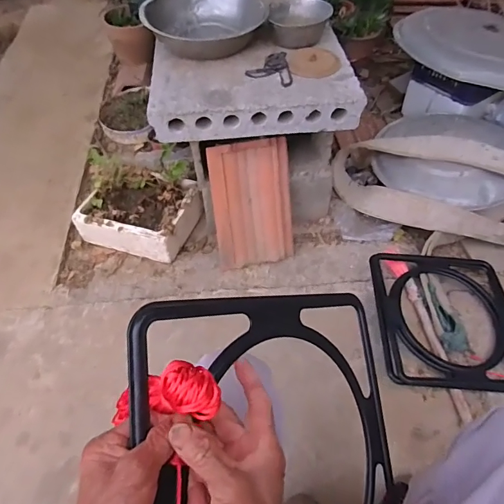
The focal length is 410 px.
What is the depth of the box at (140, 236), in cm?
119.4
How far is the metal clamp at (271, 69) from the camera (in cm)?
100.8
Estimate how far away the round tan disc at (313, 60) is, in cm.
102.1
